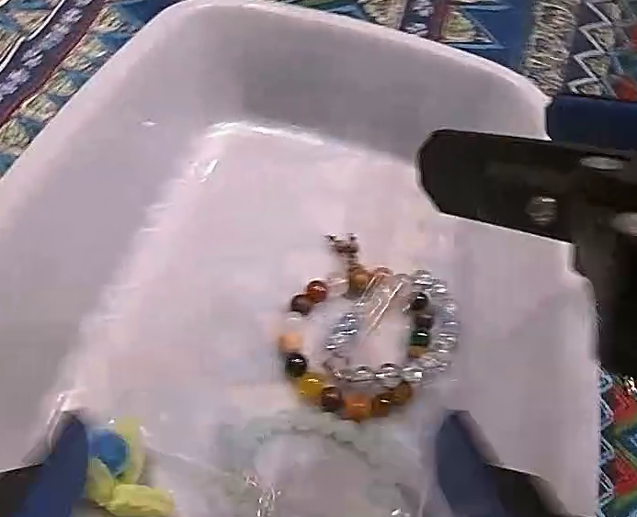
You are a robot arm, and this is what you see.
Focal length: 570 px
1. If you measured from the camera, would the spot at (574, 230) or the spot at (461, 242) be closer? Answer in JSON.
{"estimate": "spot at (574, 230)"}
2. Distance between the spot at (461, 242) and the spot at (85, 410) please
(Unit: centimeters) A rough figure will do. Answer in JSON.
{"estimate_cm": 20}
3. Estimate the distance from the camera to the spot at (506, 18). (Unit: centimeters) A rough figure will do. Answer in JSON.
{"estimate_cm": 30}
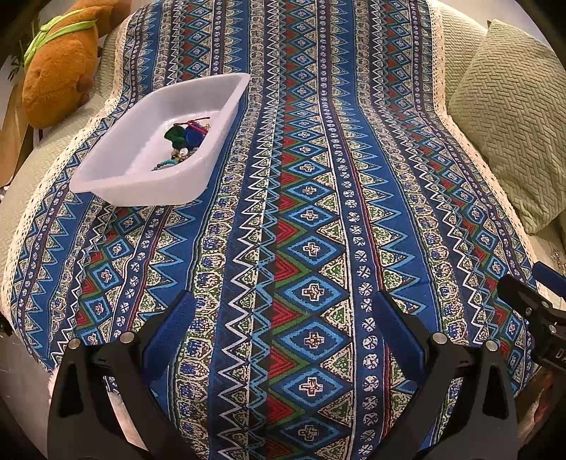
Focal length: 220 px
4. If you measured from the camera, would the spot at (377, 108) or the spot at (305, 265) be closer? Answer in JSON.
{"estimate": "spot at (305, 265)"}
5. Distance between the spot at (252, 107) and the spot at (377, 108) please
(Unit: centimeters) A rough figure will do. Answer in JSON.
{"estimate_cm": 23}
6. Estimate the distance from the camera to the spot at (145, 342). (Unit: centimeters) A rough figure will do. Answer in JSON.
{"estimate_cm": 6}
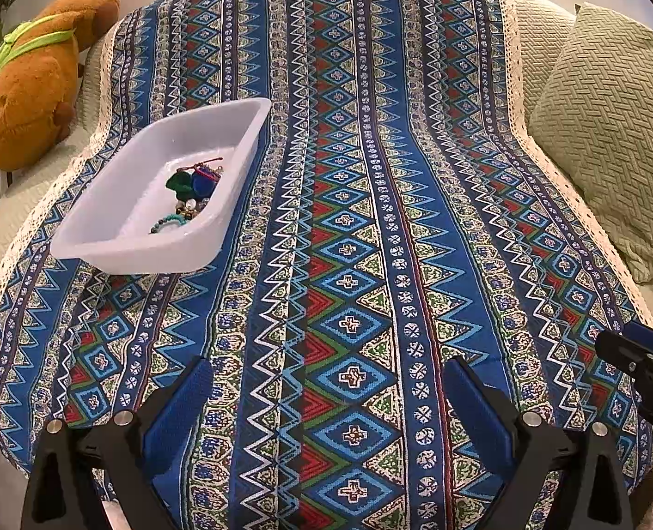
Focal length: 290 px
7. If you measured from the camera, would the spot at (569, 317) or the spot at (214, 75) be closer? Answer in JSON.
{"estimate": "spot at (569, 317)"}
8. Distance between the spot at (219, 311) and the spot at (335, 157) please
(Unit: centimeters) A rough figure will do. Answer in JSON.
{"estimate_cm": 23}
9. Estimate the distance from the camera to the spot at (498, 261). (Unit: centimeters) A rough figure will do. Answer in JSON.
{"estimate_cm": 21}
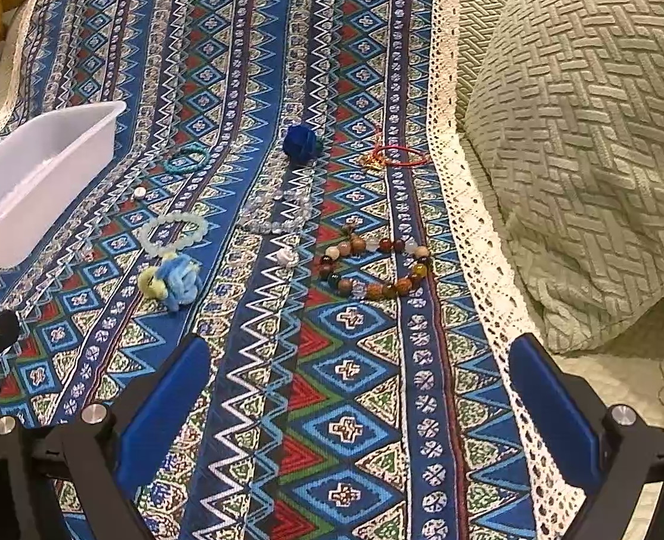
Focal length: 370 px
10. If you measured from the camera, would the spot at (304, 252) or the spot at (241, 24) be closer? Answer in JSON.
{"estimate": "spot at (304, 252)"}
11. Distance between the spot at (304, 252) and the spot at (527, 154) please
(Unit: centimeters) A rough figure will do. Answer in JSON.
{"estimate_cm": 19}
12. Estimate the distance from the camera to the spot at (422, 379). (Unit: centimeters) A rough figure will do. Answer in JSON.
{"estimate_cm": 19}
